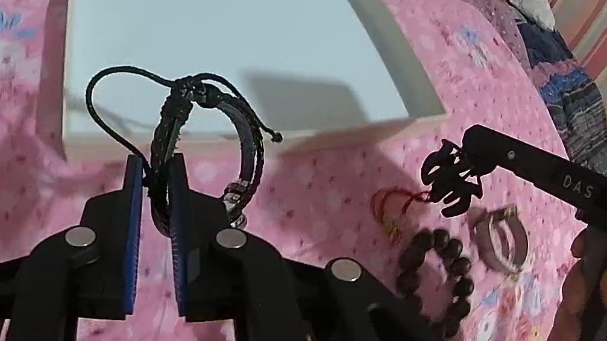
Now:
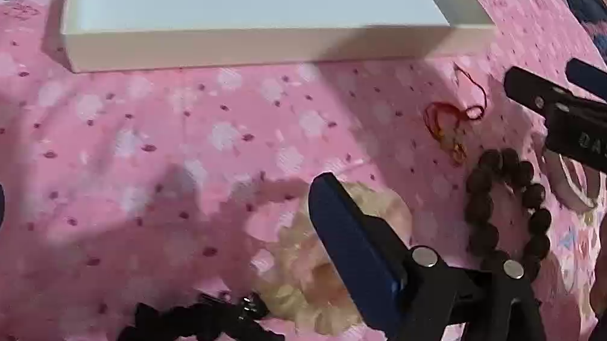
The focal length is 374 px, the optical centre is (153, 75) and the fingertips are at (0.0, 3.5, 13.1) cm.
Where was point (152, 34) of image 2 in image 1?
[143, 139]
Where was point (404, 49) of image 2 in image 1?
[360, 138]
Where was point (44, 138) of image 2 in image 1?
[46, 225]
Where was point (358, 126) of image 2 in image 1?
[312, 213]
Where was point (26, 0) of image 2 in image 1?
[17, 77]
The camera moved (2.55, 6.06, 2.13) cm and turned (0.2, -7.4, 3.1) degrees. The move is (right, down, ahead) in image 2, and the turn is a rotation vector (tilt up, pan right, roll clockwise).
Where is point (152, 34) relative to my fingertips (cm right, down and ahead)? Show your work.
Same point in image 1: (143, 139)
Lens distortion: small
Corrected for the turn = (143, 139) rotated by (-0.2, 7.4, -3.1) degrees = (195, 140)
Parallax in y = 140 - 34 = 106 px
Pixels from centre = 140 - 75 = 65 px
Depth = (focal length × move down - pixels from centre × move ahead) / parallax = (374 × 6.06 - 65 × 2.13) / 106 = (2266.44 - 138.45) / 106 = 2127.99 / 106 = 20.1 cm
Right of the camera = (x - centre x) × depth / focal length = (152 - 153) × 20.1 / 374 = -0.1 cm
Down from the camera = (y - centre y) × depth / focal length = (34 - 75) × 20.1 / 374 = -2.2 cm
From the fingertips = (right, down, depth) - fingertips = (-0.1, -2.2, 20.1) - (0.0, 3.5, 13.1) = (-0.1, -5.7, 7.0) cm
If I closed now, would that point be between the fingertips? no
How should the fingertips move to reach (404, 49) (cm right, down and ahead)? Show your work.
Same point in image 1: (360, 138)
Lens distortion: too large to triangulate
Estimated depth ≈ 21.7 cm
Right of the camera ≈ 17.4 cm
Down from the camera ≈ -1.8 cm
From the fingertips = (right, down, depth) - fingertips = (17.4, -1.8, 21.7) - (0.0, 3.5, 13.1) = (17.4, -5.3, 8.6) cm
If I closed now, would that point be between the fingertips? no
